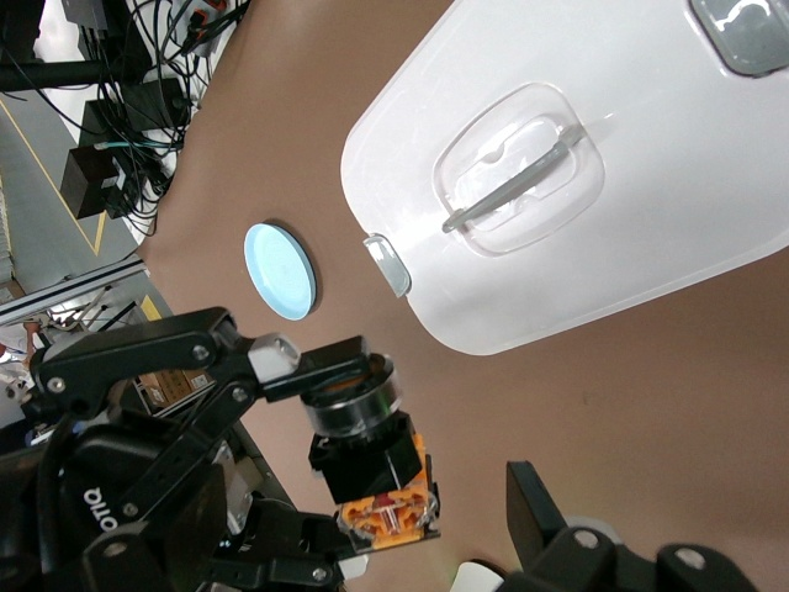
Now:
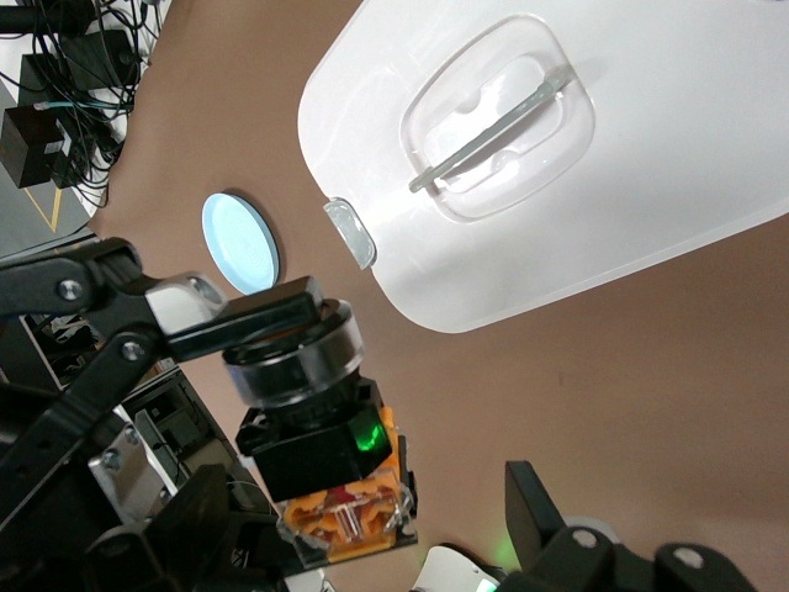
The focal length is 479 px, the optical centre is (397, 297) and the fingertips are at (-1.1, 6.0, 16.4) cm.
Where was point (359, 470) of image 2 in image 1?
[398, 482]
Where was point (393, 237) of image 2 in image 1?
[427, 269]
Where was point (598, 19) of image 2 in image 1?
[604, 88]
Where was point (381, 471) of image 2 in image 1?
[414, 483]
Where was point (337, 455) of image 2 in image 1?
[382, 471]
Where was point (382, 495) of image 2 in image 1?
[415, 500]
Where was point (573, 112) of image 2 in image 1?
[586, 164]
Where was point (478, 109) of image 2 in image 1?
[502, 160]
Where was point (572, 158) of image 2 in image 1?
[586, 202]
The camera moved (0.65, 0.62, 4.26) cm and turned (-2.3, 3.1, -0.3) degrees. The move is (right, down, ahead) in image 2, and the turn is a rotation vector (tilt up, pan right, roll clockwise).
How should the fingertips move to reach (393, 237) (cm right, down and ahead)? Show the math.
Same point in image 1: (427, 269)
Lens distortion: small
Without the rotation = (427, 269) rotated by (2.3, -3.1, 0.3) degrees = (401, 250)
Disparity in y = 250 - 237 = 13 px
Pixels from centre = 250 - 297 = -47 px
Depth = (focal length * move down - pixels from centre * move ahead) / disparity = (479 * 0.62 - (-47) * 4.26) / 13 = (296.98 - (-200.22)) / 13 = 497.2 / 13 = 38.2 cm
Right of the camera = (x - centre x) * depth / focal length = (393 - 397) * 38.2 / 479 = -0.3 cm
Down from the camera = (y - centre y) * depth / focal length = (237 - 297) * 38.2 / 479 = -4.8 cm
From the fingertips = (right, down, depth) - fingertips = (-0.3, -4.8, 38.2) - (-1.1, 6.0, 16.4) = (0.8, -10.8, 21.8) cm
Between the fingers? no
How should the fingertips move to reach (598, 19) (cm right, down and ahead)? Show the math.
Same point in image 1: (604, 88)
Lens distortion: small
Without the rotation = (604, 88) rotated by (2.3, -3.1, 0.3) degrees = (578, 71)
Disparity in y = 71 - 19 = 52 px
Pixels from centre = 71 - 297 = -226 px
Depth = (focal length * move down - pixels from centre * move ahead) / disparity = (479 * 0.62 - (-226) * 4.26) / 52 = (296.98 - (-962.76)) / 52 = 1259.74 / 52 = 24.2 cm
Right of the camera: about 10.3 cm
Down from the camera: about -14.3 cm
From the fingertips = (right, down, depth) - fingertips = (10.3, -14.3, 24.2) - (-1.1, 6.0, 16.4) = (11.4, -20.3, 7.8) cm
Between the fingers? no
